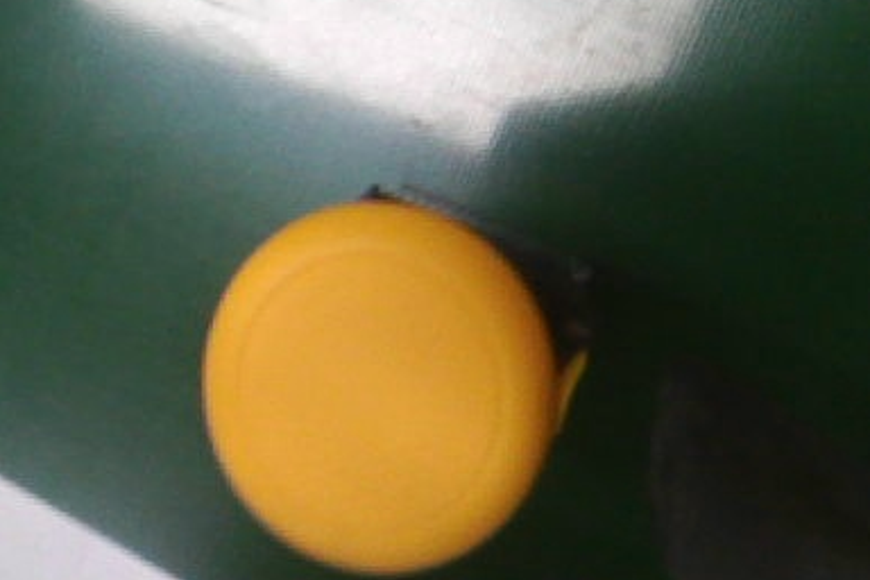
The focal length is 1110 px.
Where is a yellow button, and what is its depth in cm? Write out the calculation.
Position in the image: (381, 381)
Edges: (297, 549), (460, 225)
Size in the image = √((460 − 297)² + (549 − 225)²) = 363 px
Real size ≈ 3.9 cm
Depth = focal length × real size ÷ size in the image = 1110 × 3.9 ÷ 363 = 11.9 cm
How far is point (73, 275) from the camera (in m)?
0.21
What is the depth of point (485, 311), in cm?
11.7
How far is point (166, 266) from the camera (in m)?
0.20
